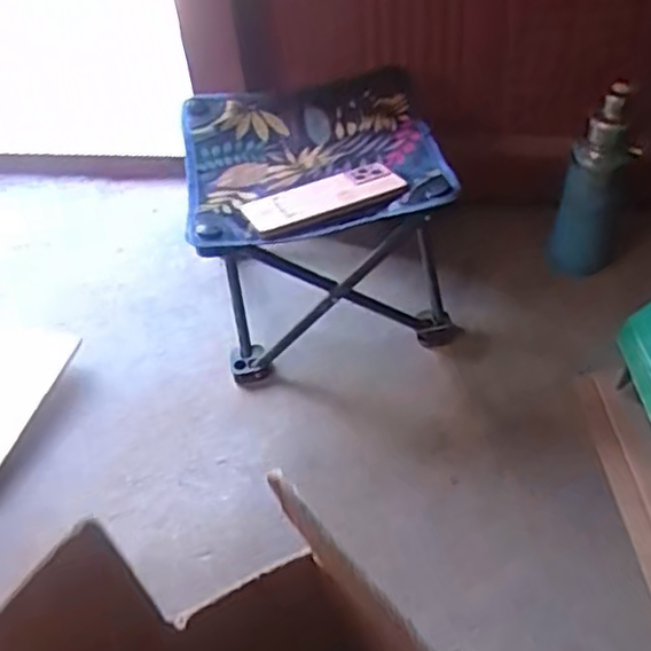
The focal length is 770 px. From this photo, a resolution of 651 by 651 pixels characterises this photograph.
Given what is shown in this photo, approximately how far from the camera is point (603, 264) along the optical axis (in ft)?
3.13

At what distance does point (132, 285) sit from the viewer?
1.02 m

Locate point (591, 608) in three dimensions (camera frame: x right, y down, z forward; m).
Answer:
(0.235, 0.249, 0.679)

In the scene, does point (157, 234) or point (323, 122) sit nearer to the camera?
point (323, 122)

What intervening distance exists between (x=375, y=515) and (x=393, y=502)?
0.02m

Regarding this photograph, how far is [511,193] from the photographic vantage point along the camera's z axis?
3.339ft

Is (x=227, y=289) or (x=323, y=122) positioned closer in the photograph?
(x=323, y=122)

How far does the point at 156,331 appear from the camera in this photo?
96.6 centimetres

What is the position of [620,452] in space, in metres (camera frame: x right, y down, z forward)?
(0.300, 0.129, 0.785)

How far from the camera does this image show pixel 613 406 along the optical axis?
32.51 inches

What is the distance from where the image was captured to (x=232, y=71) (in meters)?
1.19

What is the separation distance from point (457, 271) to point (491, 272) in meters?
0.04

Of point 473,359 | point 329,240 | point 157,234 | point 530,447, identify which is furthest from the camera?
point 157,234

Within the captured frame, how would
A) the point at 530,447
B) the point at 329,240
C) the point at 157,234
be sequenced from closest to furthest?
1. the point at 530,447
2. the point at 329,240
3. the point at 157,234

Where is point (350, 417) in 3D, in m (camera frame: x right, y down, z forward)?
(0.028, 0.103, 0.862)

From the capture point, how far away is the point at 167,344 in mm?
953

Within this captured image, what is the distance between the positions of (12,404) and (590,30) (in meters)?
0.78

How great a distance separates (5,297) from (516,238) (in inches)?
26.77

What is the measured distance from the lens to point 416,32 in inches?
39.66

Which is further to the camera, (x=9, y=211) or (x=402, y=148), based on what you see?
(x=9, y=211)

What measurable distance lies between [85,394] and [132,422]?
0.223 ft

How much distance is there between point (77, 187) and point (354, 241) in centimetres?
44.4

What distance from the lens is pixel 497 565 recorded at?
2.349 feet
